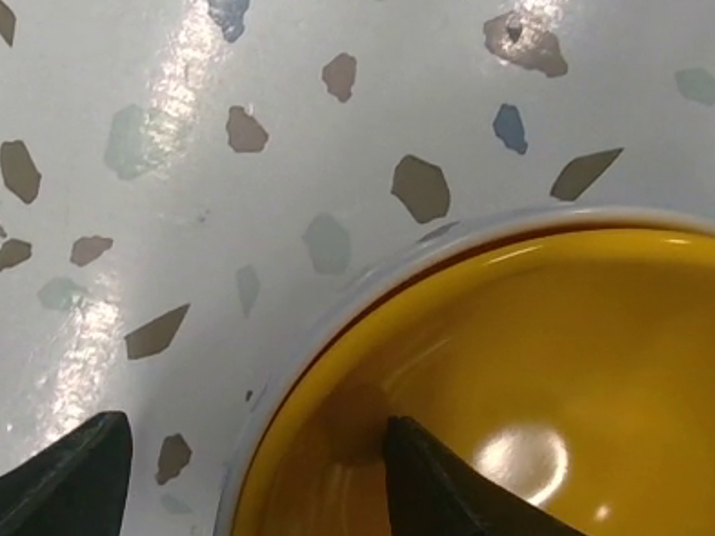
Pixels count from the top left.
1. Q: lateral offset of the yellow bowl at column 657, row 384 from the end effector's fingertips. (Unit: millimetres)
Roughly 78 mm to the right for the yellow bowl at column 657, row 384.
